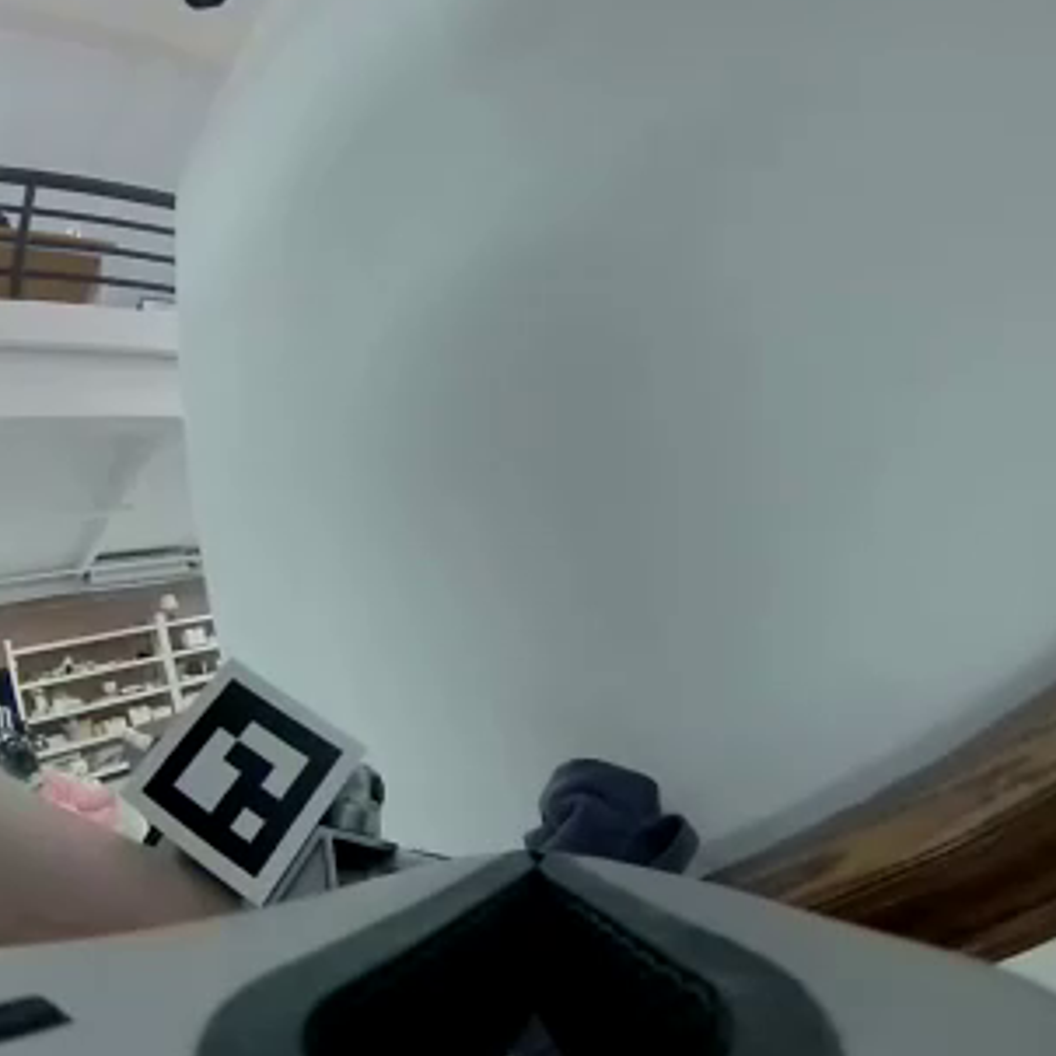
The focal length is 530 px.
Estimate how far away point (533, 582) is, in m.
0.304
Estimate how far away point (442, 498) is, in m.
0.336
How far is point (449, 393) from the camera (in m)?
0.317
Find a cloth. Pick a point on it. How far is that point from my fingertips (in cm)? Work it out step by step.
Where the fingertips would meet: pixel (522, 857), depth ~ 10.7 cm
Cloth: pixel (613, 812), depth ~ 23.3 cm
Forward = object depth - fingertip depth = 23.3 - 10.7 = 12.6 cm
Right of the fingertips ~ 3.4 cm
Down from the fingertips ~ 4.1 cm
Total distance = sqrt(forward**2 + right**2 + down**2) = sqrt(12.6**2 + 3.4**2 + 4.1**2) = 13.7 cm
